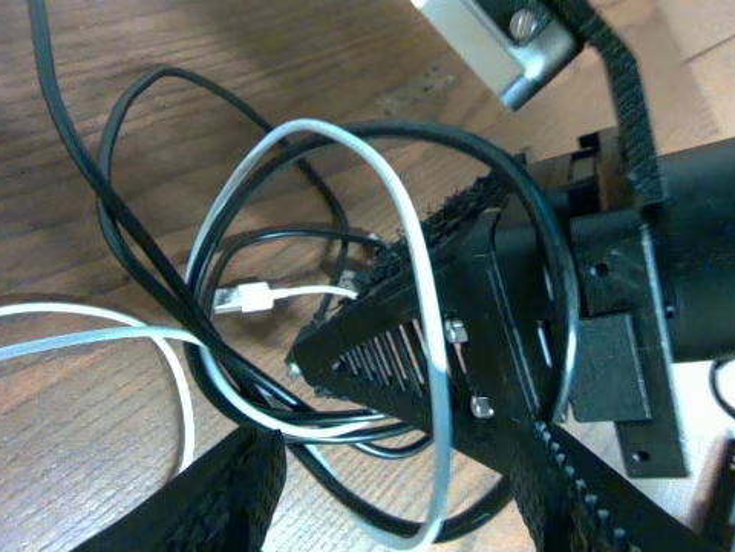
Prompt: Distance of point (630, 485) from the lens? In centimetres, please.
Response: 6.7cm or so.

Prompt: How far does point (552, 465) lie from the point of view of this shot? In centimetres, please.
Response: Around 8.1cm.

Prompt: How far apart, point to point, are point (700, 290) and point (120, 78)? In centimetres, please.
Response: Just about 24.8cm.

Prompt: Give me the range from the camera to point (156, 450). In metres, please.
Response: Roughly 0.209m from the viewpoint.

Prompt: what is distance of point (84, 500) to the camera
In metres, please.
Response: 0.193m.

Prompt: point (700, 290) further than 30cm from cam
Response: no

